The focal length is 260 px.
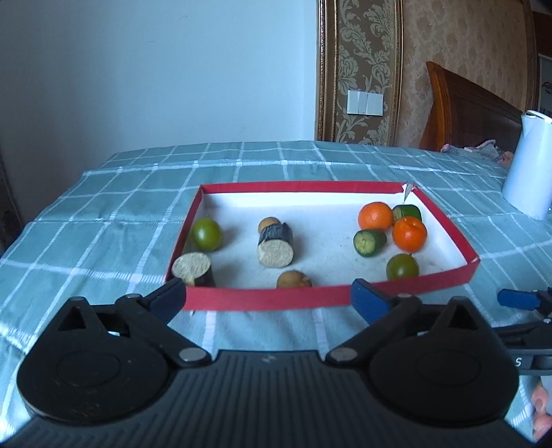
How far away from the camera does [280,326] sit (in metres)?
0.20

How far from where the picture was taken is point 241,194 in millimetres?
348

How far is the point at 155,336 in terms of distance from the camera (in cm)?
6.6

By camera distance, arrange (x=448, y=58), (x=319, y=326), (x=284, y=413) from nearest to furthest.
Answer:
(x=284, y=413) → (x=319, y=326) → (x=448, y=58)

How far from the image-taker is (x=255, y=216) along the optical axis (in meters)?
0.33

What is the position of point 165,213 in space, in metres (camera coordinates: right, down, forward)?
(-0.145, -0.006, 0.344)

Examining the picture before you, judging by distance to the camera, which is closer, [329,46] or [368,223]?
[368,223]

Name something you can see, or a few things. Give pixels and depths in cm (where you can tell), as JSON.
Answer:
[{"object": "white jug", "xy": [528, 165]}, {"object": "red-walled tray", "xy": [262, 298], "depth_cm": 19.3}]

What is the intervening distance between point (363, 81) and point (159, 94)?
0.71 metres

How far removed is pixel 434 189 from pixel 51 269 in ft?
2.10

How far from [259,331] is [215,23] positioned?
2.796 feet

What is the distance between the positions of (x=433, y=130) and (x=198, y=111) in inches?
40.49

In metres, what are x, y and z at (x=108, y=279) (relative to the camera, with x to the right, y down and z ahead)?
(-0.171, 0.066, 0.231)

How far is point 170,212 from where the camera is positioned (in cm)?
34.7

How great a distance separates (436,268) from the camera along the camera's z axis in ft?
0.80

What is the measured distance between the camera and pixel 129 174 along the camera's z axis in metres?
0.47

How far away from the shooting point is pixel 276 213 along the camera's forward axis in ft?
1.10
